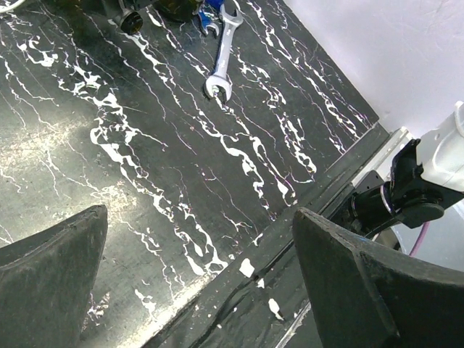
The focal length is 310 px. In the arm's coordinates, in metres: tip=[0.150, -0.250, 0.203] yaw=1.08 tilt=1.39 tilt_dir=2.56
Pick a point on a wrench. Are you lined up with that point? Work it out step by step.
Wrench: at (217, 81)
Going straight down, the gripper lands at: (114, 279)
Error right in the picture ≈ 0.107 m
Error up in the picture ≈ 0.287 m
Picture right, in the arm's axes = (cos(yaw), sin(yaw)) = (cos(1.08), sin(1.08)) = (0.471, 0.882)
Picture up, in the arm's axes = (-sin(yaw), cos(yaw)) = (-0.882, 0.471)
Move = error right × picture right + error up × picture up = 0.107 × (0.471, 0.882) + 0.287 × (-0.882, 0.471) = (-0.203, 0.230) m
Target = tip + move = (0.150, -0.250) + (-0.203, 0.230) = (-0.053, -0.020) m
Length of the move = √((-0.203)² + 0.230²) = 0.307 m
Lined up (within 0.02 m)? 0.307 ≥ 0.02, so no
